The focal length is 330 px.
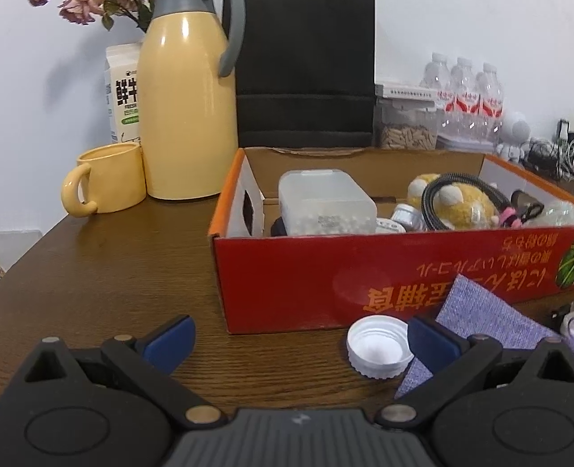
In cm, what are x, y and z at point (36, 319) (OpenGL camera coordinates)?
(-20.8, -7.0, -21.1)

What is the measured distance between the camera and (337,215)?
233mm

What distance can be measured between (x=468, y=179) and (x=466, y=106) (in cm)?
40.5

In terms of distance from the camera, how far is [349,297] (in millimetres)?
196

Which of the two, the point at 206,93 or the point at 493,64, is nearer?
the point at 206,93

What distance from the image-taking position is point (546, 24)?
509 mm

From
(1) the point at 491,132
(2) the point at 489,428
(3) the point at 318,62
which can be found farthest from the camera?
(1) the point at 491,132

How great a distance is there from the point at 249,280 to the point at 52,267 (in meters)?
0.244

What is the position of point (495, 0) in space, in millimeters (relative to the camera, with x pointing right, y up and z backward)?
(462, 527, -502)

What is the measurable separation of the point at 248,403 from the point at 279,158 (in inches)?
11.20

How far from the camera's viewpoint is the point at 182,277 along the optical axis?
10.71 inches

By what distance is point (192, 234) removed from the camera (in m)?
0.345

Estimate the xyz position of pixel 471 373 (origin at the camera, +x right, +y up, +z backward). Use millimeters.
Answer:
(46, -35, -70)

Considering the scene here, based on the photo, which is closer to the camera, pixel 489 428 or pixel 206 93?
pixel 489 428

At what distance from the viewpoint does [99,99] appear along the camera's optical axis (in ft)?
1.955

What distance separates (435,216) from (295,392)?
191 millimetres

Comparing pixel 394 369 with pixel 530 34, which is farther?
pixel 530 34

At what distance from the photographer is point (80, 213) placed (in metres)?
0.369

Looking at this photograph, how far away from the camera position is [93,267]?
28.5 centimetres

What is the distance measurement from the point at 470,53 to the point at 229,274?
70.6 centimetres

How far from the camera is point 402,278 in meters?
0.191

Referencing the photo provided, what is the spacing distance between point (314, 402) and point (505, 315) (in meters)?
0.133

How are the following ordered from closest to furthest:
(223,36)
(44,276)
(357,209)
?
1. (357,209)
2. (44,276)
3. (223,36)
